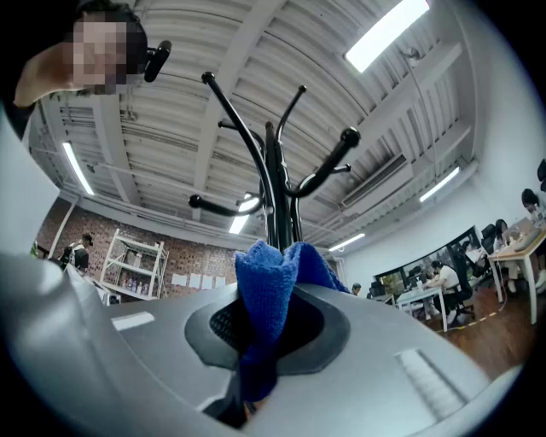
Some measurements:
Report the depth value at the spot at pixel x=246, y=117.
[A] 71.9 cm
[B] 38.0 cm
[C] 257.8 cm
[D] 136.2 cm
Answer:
[D] 136.2 cm
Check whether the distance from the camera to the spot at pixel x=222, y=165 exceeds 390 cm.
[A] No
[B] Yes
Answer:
[A] No
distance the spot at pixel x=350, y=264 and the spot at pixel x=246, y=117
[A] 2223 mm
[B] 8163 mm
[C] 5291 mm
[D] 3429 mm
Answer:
[C] 5291 mm
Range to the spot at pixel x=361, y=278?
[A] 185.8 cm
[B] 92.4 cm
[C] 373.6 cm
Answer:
[C] 373.6 cm
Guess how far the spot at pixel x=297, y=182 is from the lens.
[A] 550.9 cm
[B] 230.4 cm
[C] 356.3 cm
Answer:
[B] 230.4 cm
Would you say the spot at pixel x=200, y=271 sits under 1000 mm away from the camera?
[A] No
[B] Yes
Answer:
[A] No
